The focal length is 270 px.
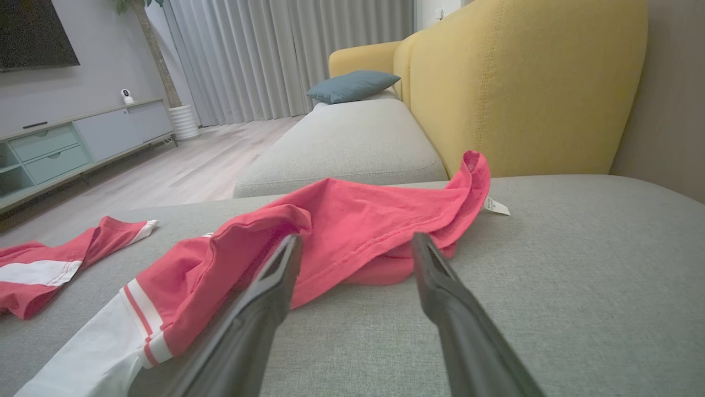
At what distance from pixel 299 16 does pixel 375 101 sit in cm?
257.1

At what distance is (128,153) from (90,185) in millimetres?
415

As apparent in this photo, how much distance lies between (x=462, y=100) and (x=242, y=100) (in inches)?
151.04

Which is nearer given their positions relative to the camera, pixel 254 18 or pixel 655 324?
pixel 655 324

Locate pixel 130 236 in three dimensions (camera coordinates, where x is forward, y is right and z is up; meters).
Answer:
(0.393, -0.330, -0.024)

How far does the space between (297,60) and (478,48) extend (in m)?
3.522

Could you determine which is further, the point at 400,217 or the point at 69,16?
the point at 69,16

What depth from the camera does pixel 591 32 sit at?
1.406 feet

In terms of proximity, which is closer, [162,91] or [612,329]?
[612,329]

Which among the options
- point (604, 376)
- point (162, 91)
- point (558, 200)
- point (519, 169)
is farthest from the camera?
point (162, 91)

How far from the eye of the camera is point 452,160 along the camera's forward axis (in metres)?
0.658

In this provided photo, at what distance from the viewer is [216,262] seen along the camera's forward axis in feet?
0.685

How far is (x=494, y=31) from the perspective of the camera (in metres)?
0.464

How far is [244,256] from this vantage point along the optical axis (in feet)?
0.750

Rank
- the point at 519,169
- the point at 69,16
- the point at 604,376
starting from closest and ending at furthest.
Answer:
the point at 604,376 < the point at 519,169 < the point at 69,16

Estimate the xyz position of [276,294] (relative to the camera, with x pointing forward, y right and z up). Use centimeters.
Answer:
(8.4, -2.4, -2.3)

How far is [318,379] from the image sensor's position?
195 mm

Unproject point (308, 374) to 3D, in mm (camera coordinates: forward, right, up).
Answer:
(198, -33, -113)

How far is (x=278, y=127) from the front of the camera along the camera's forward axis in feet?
10.270

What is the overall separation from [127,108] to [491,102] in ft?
9.747

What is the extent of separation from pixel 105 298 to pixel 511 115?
67.9cm

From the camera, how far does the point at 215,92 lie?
3.664 meters

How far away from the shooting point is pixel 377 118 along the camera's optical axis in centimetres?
106.4
